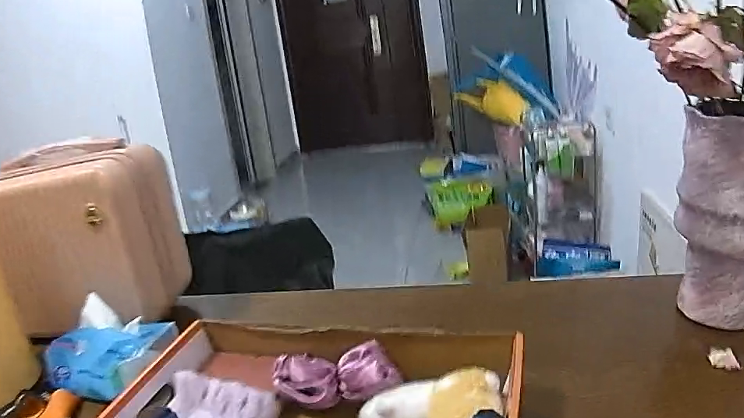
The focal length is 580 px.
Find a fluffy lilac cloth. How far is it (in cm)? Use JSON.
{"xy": [232, 414], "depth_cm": 48.4}
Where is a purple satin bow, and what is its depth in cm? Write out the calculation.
Pixel: (306, 379)
Edge pixels: (274, 387), (394, 366)
Apparent span = √((394 - 274)² + (387 - 366)²) = 122 px
True span ≈ 11.1 cm
Depth = focal length · true span / apparent span = 580 · 11.1 / 122 = 52.8 cm
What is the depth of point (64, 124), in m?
2.91
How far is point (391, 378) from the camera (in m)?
0.49
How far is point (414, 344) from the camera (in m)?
0.53
